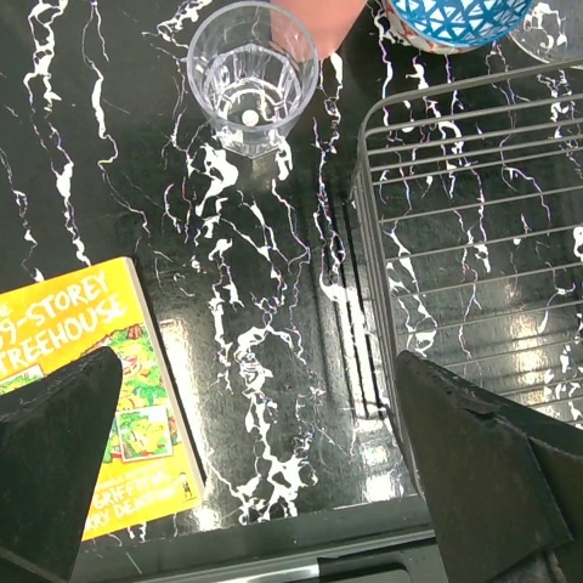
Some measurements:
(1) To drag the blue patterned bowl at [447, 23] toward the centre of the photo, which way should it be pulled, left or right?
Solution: Left
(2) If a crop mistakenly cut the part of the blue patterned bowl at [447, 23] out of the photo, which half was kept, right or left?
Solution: Left
